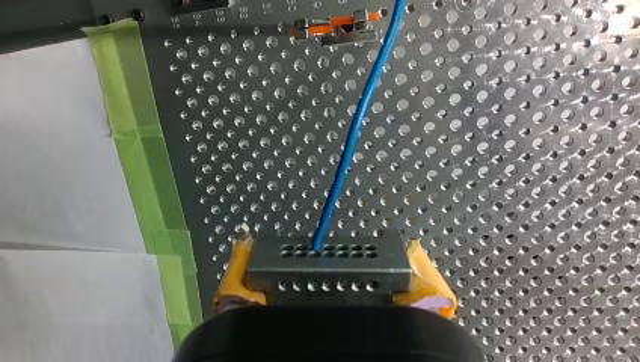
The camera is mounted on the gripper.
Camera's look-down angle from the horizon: 69 deg
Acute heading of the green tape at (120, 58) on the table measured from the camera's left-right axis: 82 deg
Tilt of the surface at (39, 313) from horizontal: 5 deg
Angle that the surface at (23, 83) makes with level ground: 1 deg
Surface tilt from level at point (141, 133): 0 deg
